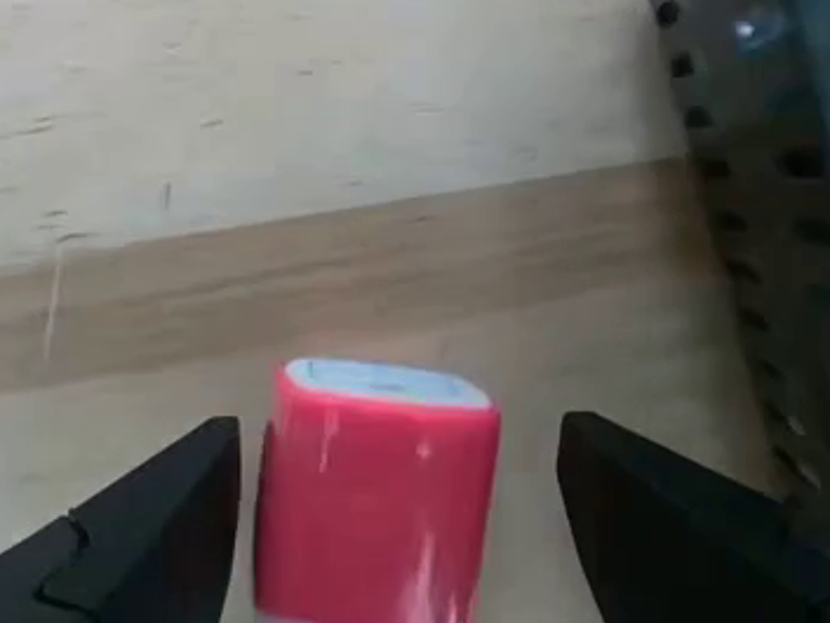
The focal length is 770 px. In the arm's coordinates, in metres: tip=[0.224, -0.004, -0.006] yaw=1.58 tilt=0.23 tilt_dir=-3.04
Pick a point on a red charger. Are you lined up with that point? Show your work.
Red charger: pixel (379, 452)
Going straight down, the gripper lands at: (418, 459)
Error right in the picture ≈ -0.006 m
Error up in the picture ≈ 0.007 m
Picture right, in the arm's axes = (cos(yaw), sin(yaw)) = (cos(1.58), sin(1.58)) = (-0.009, 1.000)
Picture up, in the arm's axes = (-sin(yaw), cos(yaw)) = (-1.000, -0.009)
Move = error right * picture right + error up * picture up = -0.006 * (-0.009, 1.000) + 0.007 * (-1.000, -0.009) = (-0.007, -0.006) m
New position = tip + move = (0.224, -0.004) + (-0.007, -0.006) = (0.217, -0.010) m
Length of the move = sqrt((-0.007)^2 + (-0.006)^2) = 0.009 m
Lined up (within 0.02 m)? 0.009 < 0.02, so yes
